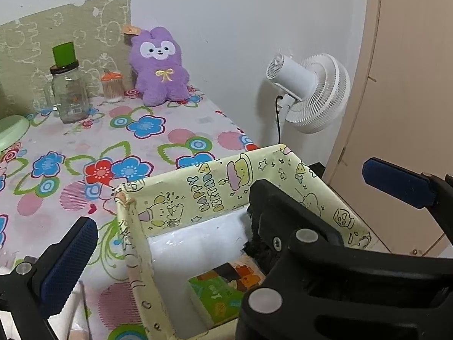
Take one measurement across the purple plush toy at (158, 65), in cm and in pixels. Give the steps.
Actual size ≈ 11.8 cm
Endpoints: (135, 71), (181, 60)
Size in the image = √((181 - 135)² + (71 - 60)²) = 47 px
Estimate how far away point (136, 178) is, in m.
0.36
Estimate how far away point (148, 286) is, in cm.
14.4
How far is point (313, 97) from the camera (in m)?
0.66
